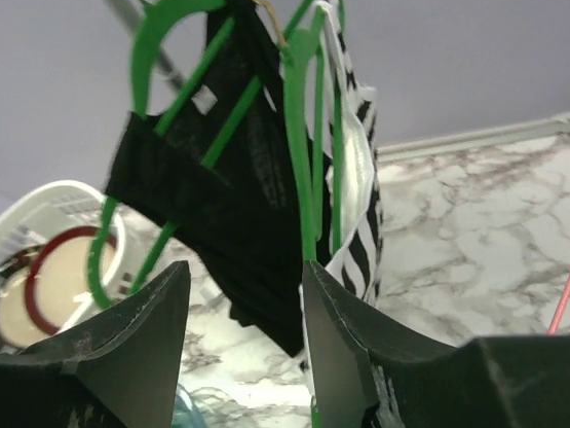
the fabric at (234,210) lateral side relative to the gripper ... left
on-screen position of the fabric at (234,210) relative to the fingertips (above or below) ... above
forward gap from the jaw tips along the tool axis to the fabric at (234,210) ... 19.1 centimeters
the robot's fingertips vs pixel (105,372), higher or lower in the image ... higher
